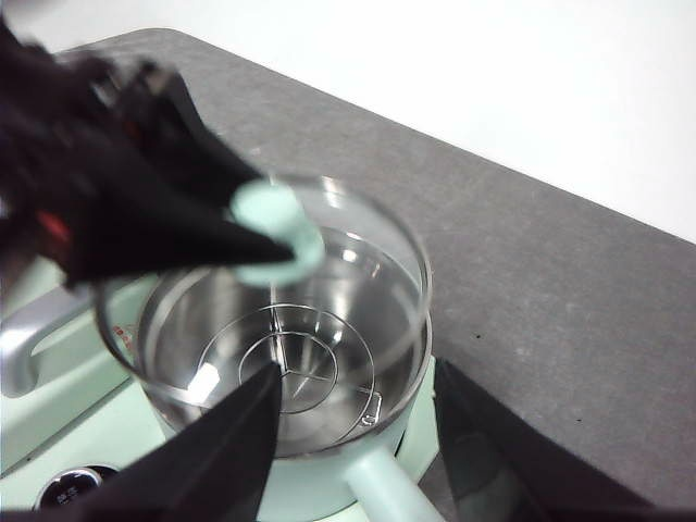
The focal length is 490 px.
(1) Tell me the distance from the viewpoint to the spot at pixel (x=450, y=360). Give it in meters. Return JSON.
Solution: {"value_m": 0.427}
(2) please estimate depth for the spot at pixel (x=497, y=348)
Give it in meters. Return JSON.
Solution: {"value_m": 0.440}
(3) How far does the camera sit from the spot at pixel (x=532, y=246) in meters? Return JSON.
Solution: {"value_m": 0.549}
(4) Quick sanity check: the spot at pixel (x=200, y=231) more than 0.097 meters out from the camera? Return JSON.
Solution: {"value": true}
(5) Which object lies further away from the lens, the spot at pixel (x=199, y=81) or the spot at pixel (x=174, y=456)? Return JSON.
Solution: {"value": "spot at pixel (x=199, y=81)"}
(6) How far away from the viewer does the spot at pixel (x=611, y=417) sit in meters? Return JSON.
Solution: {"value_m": 0.399}
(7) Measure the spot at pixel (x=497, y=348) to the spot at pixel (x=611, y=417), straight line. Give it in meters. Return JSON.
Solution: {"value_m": 0.102}
